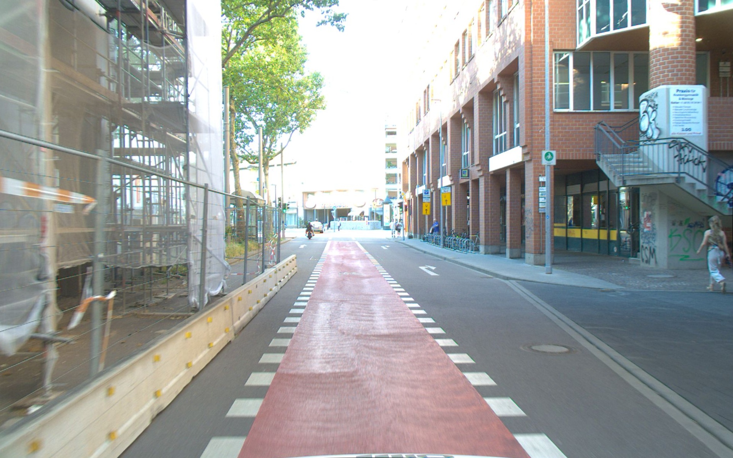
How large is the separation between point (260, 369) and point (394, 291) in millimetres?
8062

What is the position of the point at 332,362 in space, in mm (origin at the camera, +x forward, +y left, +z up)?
(7194, 471, -1530)

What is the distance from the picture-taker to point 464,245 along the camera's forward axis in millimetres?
31756

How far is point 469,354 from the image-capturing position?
7.50 metres

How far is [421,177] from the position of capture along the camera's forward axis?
54.1 meters

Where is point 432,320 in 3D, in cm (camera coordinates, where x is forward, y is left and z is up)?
(1019, -99, -150)

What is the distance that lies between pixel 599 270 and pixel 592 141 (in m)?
5.97

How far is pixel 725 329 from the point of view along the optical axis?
9.18 meters

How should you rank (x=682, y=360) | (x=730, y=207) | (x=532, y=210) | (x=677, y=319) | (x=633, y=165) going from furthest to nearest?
(x=532, y=210) > (x=633, y=165) > (x=730, y=207) > (x=677, y=319) > (x=682, y=360)

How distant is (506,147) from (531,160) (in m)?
4.33

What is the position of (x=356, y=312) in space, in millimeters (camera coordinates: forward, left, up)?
(11083, 282, -1484)

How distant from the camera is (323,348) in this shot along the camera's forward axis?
788 cm

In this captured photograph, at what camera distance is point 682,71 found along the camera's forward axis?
18512 millimetres

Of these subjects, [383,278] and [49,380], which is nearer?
[49,380]

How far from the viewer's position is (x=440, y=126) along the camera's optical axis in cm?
3735

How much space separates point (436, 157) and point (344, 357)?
1498 inches

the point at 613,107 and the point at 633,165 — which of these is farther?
the point at 613,107

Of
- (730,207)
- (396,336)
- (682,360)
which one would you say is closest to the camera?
(682,360)

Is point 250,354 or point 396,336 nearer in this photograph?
point 250,354

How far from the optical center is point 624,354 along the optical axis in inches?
291

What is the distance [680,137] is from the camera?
17.1 m

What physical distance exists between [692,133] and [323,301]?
41.8ft

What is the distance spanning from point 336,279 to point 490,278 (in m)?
4.58
